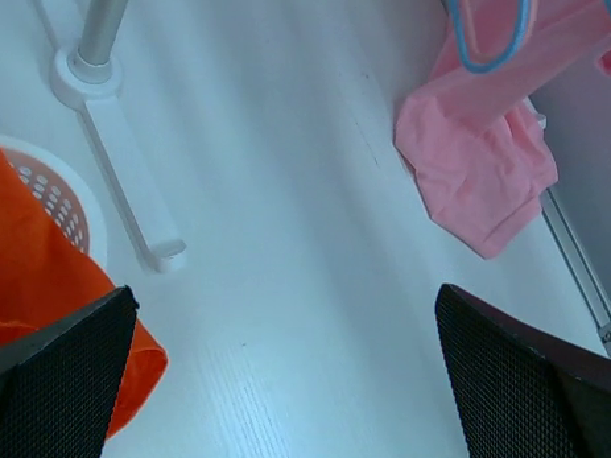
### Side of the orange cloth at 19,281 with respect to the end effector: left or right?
Left.

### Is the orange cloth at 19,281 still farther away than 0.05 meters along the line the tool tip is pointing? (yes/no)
yes

